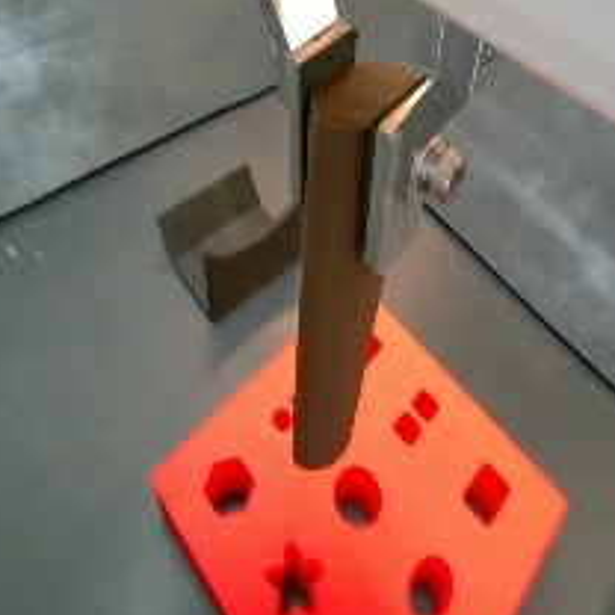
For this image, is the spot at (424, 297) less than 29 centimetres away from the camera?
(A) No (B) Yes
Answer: (A)
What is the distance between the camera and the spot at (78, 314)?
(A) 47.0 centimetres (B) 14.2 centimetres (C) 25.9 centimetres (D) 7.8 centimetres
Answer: (A)
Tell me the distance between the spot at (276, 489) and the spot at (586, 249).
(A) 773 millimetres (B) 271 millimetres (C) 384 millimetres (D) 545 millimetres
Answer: (C)
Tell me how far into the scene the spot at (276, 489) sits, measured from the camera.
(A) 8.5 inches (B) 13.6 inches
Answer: (B)
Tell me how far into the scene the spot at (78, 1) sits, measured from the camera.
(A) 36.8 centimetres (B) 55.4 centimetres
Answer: (B)
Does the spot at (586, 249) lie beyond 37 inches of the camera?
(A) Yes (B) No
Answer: (B)
